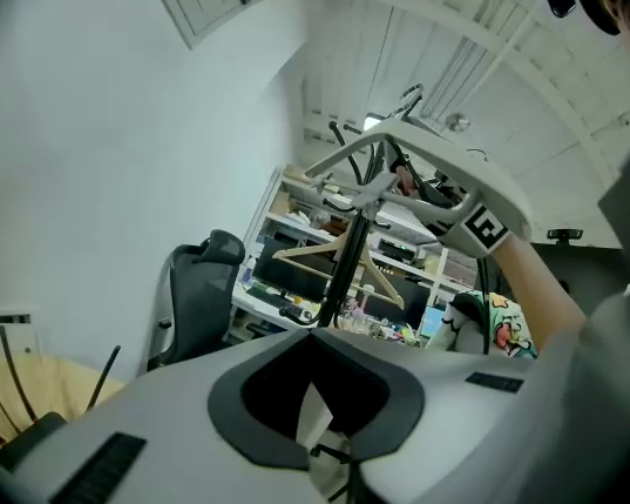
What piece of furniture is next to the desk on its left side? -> A black office chair is next to the desk.
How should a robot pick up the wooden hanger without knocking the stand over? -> Grip it gently and lift it off
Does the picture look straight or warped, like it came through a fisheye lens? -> Warped, like a wide fisheye view
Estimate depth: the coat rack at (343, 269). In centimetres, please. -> 46
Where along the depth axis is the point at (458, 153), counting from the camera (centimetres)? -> 15
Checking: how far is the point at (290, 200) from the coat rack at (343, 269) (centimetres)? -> 156
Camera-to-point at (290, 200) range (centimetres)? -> 185
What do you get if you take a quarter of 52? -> 13
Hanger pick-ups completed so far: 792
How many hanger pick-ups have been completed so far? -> 792 pick-ups
